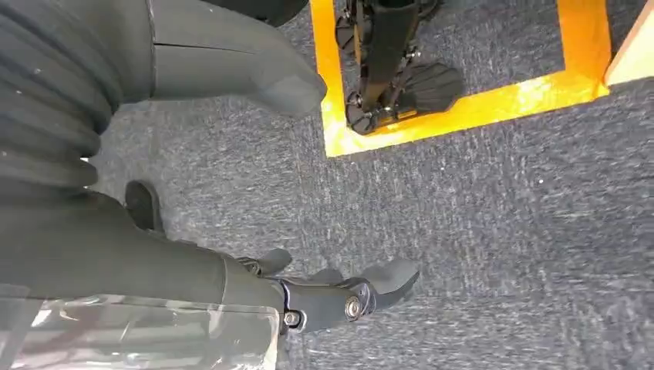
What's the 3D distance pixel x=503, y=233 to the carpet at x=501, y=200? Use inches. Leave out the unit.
2.1

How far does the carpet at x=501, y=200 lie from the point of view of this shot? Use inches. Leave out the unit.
21.3

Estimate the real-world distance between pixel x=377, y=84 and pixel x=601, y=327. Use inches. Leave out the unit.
19.1

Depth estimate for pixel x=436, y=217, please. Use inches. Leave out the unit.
23.2

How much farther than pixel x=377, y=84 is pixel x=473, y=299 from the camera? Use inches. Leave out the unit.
4.0

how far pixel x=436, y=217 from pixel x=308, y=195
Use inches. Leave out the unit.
10.6

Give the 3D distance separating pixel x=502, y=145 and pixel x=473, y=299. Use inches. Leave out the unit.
10.4

